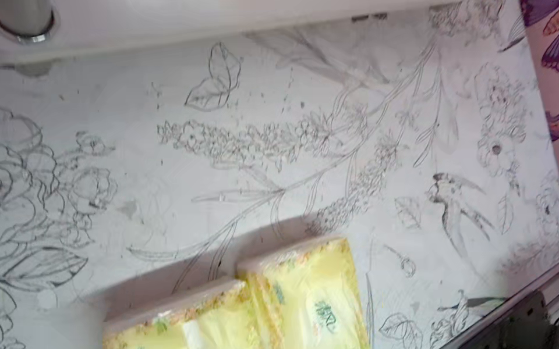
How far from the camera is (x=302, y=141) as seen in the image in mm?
399

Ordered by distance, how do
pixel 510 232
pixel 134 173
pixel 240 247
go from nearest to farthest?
pixel 134 173 < pixel 240 247 < pixel 510 232

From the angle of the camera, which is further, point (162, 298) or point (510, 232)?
point (510, 232)

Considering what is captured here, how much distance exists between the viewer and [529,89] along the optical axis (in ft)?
1.939

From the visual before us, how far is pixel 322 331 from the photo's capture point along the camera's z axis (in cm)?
34.0

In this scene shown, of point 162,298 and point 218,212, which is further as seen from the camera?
point 218,212

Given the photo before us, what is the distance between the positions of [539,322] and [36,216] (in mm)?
519

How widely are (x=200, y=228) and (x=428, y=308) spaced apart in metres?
0.270

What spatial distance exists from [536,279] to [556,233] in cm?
9.7

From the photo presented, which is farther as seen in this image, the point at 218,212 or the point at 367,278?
the point at 367,278

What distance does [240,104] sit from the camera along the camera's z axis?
0.378m

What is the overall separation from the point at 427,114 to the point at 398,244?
16.5cm

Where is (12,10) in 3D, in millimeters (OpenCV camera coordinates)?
(-132, -80, 237)

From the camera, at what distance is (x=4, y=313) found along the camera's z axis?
296mm

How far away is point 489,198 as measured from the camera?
506 mm

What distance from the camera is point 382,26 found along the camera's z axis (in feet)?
1.528

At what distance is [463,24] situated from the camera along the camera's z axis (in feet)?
1.760

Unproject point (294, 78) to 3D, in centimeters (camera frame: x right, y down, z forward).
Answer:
(1.8, -9.2, 40.5)

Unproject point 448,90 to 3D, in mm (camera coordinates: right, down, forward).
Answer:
(233, -109, 502)

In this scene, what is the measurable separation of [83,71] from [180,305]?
0.586 ft

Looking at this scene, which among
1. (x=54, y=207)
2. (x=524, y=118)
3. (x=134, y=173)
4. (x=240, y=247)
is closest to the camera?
(x=54, y=207)

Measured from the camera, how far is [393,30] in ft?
1.554

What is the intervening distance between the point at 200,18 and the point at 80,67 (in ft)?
0.325
